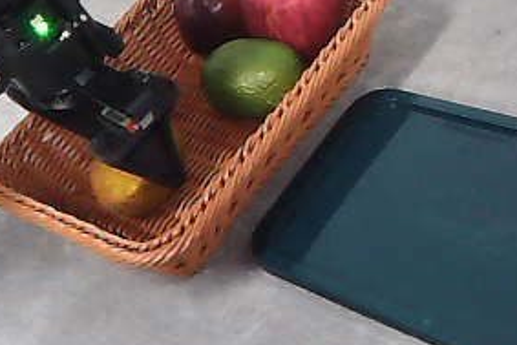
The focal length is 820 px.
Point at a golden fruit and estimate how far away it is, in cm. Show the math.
Position in the image: (125, 190)
Edges: (90, 181), (156, 207)
Size in the image = sqrt((156 - 90)**2 + (207 - 181)**2) = 71 px
Physical size ~ 4.8 cm
Depth = focal length * physical size / size in the image = 820 * 4.8 / 71 = 55.4 cm
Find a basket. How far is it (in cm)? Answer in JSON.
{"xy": [200, 236], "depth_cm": 49.1}
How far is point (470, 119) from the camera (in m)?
0.524
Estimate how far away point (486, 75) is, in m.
0.552
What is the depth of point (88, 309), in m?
0.540
